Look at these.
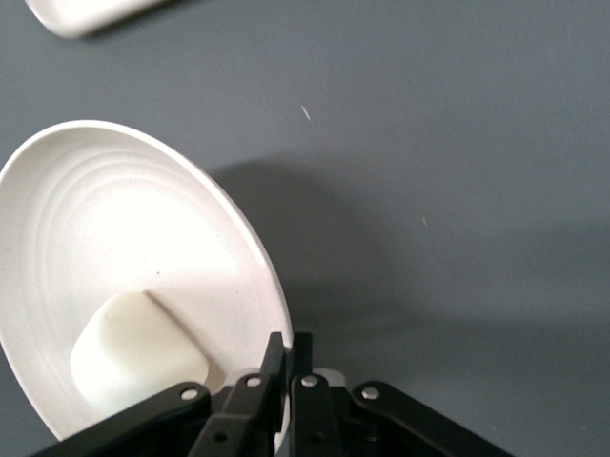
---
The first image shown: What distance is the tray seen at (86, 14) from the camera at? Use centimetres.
25.9 centimeters.
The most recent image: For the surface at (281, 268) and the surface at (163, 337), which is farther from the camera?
The surface at (281, 268).
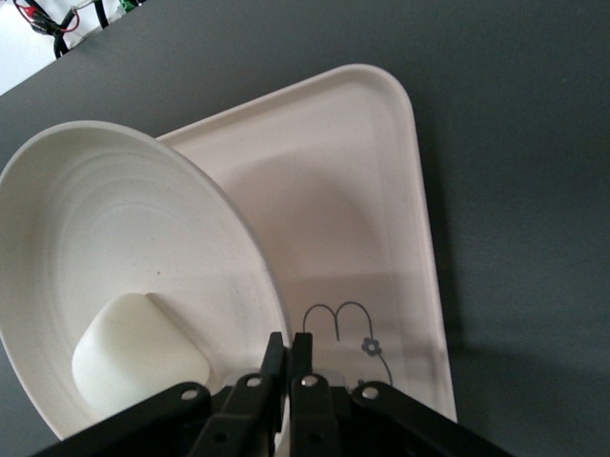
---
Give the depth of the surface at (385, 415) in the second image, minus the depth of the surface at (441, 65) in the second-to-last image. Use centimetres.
-11.0 centimeters.
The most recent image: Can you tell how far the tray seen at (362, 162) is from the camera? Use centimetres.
19.7 centimeters.
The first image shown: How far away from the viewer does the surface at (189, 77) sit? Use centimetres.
25.1 centimeters.
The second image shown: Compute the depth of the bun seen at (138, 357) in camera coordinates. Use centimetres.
19.2 centimeters.
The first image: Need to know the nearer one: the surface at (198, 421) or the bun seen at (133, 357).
The surface at (198, 421).
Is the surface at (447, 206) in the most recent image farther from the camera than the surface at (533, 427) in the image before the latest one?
No.
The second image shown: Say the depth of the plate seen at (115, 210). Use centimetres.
18.2 centimeters.
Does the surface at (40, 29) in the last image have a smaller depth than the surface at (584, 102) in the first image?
No.
